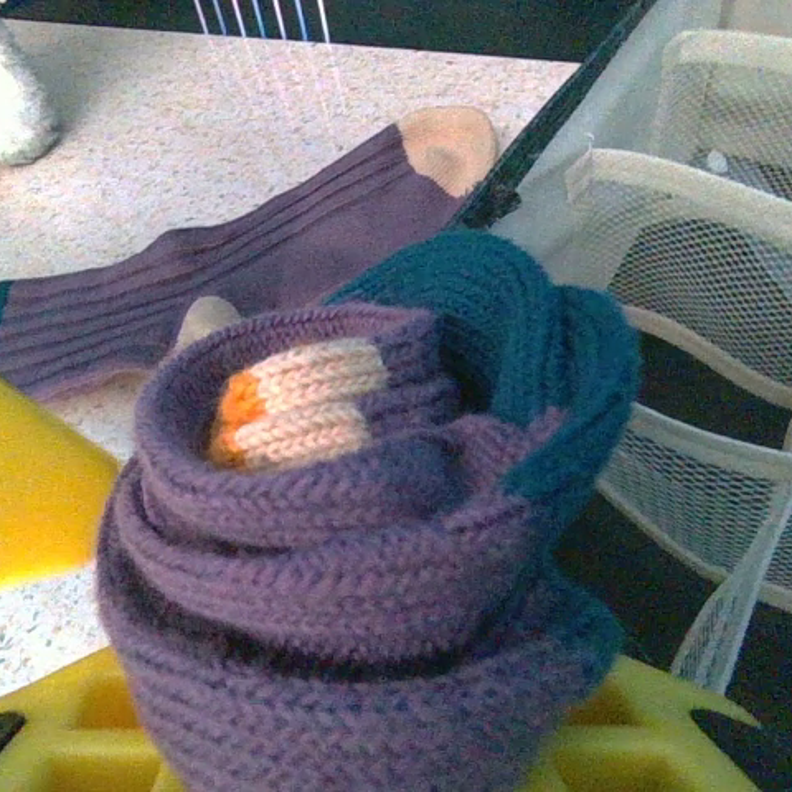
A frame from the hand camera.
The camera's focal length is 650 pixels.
- Along the approach vector, what's the offset from the TCP to the sock @ x=56, y=334? Roughly is fine.
- 0.20 m
- side-to-side offset of the sock @ x=56, y=334 from fingertips
Roughly is fine.
- Left: 0.13 m
